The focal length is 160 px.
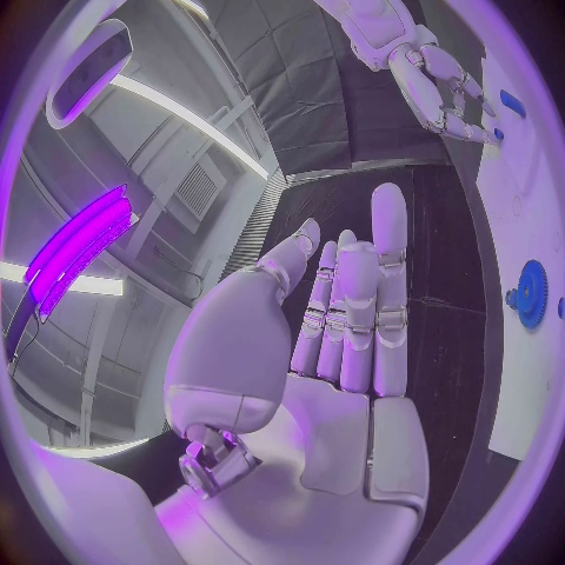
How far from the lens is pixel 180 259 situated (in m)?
1.833

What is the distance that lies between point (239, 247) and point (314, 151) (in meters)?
0.930

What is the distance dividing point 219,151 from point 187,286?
1561 mm

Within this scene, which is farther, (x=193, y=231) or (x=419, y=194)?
(x=193, y=231)

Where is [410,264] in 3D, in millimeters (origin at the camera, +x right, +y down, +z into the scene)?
(641, -81, 671)

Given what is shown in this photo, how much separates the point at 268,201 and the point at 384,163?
1.042 m

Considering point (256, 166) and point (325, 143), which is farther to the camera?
point (256, 166)

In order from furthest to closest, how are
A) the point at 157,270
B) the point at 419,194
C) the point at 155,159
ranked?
the point at 157,270
the point at 155,159
the point at 419,194

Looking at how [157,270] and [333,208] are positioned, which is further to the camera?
[157,270]

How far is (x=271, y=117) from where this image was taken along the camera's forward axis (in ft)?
3.086

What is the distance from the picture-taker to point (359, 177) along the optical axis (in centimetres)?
100.3

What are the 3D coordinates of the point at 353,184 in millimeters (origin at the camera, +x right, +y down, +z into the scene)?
(495, -578, 1009)

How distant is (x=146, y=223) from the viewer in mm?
1312

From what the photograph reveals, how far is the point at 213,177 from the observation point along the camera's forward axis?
184.4cm

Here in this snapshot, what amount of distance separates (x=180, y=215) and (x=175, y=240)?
0.263 metres

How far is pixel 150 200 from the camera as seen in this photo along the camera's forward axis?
4.309ft

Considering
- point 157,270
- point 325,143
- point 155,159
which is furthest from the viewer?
point 157,270

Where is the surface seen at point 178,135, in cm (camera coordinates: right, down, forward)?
(-129.4, -143.5, 135.7)

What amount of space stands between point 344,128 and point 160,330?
2720 mm

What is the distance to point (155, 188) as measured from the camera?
1327 mm

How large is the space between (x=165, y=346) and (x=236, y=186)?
6.693 feet

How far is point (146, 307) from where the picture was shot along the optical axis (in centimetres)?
159.9

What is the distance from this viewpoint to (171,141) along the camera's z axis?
1.325m
